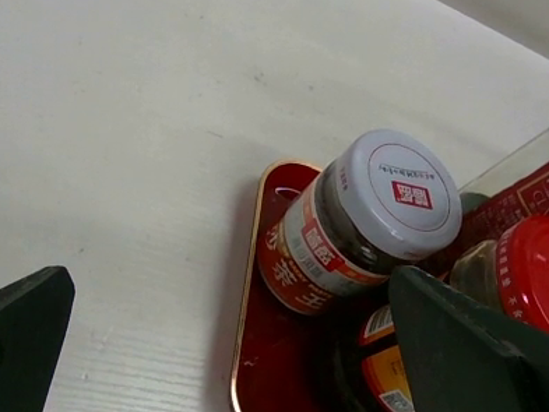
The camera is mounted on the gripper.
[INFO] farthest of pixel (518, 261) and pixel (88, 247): Pixel (88, 247)
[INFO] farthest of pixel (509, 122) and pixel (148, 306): Pixel (509, 122)
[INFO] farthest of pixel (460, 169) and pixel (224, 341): Pixel (460, 169)
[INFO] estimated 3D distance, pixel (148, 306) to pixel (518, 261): 16 centimeters
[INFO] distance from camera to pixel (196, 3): 39 centimeters
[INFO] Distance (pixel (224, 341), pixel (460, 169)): 26 centimeters
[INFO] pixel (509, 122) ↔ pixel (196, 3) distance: 31 centimeters
